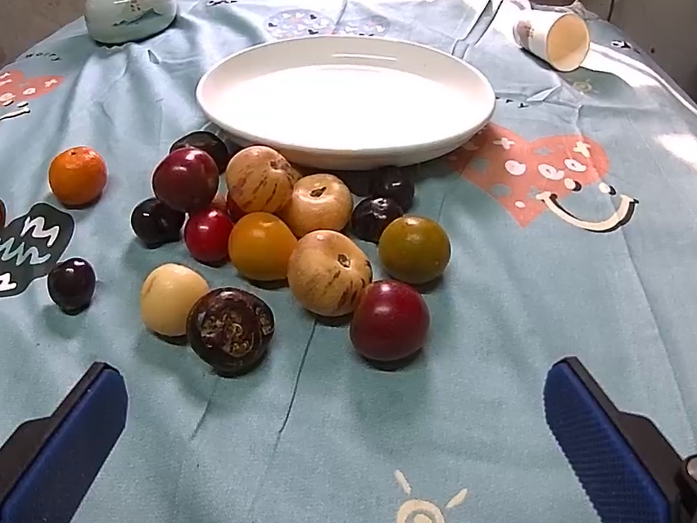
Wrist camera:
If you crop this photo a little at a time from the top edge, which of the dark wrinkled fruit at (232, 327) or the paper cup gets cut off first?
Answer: the paper cup
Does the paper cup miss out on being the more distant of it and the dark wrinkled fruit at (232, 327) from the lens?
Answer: no
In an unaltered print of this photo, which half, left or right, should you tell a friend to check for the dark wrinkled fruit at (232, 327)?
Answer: left
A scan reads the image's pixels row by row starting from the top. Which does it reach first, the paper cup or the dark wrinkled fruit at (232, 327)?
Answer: the paper cup
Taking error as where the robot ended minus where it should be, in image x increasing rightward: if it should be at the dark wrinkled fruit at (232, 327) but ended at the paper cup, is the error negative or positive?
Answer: positive
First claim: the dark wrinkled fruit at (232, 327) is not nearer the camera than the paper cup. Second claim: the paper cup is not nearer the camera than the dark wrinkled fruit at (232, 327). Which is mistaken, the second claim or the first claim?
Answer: the first claim
